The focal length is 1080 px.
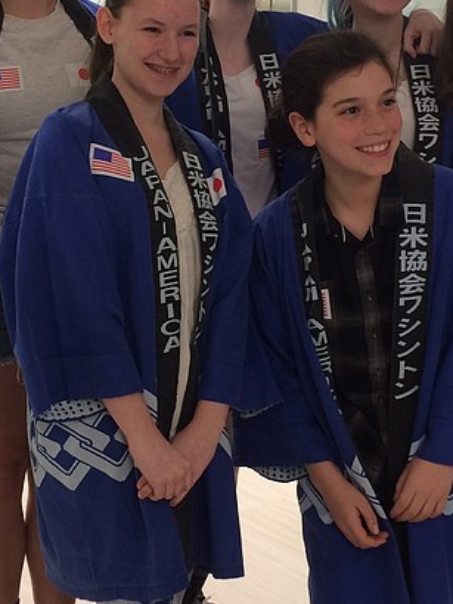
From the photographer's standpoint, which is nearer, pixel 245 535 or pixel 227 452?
pixel 227 452

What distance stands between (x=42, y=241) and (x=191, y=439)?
1.28 ft

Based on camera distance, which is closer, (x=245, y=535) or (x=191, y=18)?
(x=191, y=18)

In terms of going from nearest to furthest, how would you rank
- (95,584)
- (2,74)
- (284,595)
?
(95,584), (2,74), (284,595)

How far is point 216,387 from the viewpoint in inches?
68.6

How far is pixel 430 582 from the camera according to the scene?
1805mm

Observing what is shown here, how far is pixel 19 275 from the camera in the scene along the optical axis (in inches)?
65.3

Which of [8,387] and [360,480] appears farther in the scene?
[8,387]

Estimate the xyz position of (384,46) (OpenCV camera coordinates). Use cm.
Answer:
(32, -51, 213)

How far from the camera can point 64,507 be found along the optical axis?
5.55 feet

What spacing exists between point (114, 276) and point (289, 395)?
15.3 inches

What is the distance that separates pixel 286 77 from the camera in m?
1.84

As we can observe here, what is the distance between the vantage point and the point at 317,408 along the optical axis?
182 centimetres

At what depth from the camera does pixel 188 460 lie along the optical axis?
5.58 ft

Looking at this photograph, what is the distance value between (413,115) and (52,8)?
76cm

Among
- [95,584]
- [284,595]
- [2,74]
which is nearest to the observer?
[95,584]

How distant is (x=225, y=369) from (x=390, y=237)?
1.17ft

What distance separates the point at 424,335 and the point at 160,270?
17.7 inches

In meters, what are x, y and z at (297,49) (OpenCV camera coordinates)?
(0.12, -0.44, 1.84)

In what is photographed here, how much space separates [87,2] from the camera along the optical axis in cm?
224

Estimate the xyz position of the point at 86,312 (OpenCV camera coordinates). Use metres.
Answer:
(-0.21, 0.01, 1.62)

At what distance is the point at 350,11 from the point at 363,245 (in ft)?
2.01

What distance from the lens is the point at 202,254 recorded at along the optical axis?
5.74 feet
